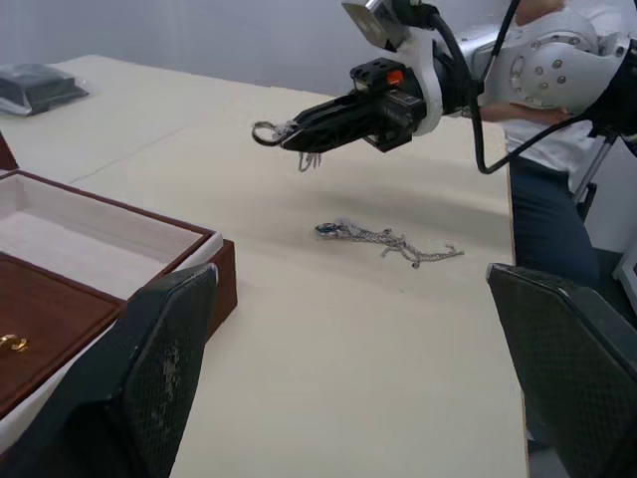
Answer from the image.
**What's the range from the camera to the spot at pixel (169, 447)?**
7.0 centimeters

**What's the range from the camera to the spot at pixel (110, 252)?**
24.1 centimeters

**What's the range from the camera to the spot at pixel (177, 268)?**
19.4 centimeters

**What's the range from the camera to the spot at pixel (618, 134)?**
30.4 centimeters

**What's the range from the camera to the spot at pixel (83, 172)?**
40.1 centimeters

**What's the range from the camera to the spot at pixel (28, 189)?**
26.9 centimeters

